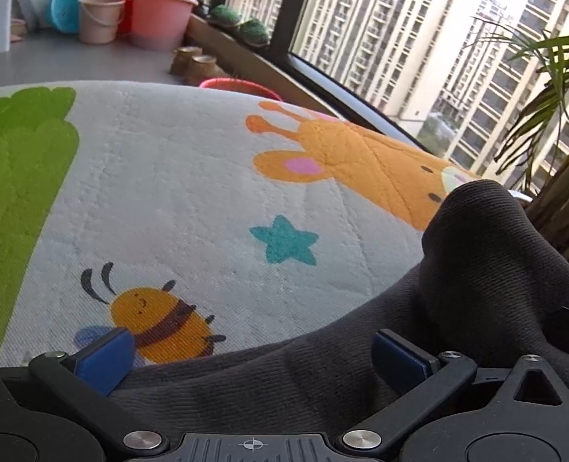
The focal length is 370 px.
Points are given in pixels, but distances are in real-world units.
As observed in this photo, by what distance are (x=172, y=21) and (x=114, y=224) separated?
82.23 inches

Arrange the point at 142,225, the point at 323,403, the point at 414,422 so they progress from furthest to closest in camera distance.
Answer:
the point at 142,225
the point at 323,403
the point at 414,422

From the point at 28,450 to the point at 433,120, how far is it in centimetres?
138.9

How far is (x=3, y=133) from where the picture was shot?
8.50 inches

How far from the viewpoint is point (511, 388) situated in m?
0.07

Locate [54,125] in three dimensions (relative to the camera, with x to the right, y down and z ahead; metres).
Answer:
(-0.176, -0.084, 0.242)

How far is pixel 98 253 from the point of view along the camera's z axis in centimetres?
18.1

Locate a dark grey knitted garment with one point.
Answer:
(350, 376)

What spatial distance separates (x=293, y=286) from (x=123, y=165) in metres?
0.14

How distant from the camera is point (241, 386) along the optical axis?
14.1 centimetres

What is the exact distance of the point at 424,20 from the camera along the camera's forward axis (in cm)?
111.7

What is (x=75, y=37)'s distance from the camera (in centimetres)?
179.3

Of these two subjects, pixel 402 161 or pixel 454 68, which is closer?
pixel 402 161

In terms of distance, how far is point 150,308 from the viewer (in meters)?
0.17

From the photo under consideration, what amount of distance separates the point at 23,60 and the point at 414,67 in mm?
1842

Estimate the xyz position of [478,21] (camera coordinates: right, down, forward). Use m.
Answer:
(0.660, -0.696, 0.983)

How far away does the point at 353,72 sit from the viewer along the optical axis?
140.7 centimetres

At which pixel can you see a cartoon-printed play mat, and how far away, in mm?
[161,192], 230 mm

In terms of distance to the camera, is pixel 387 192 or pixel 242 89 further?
pixel 242 89
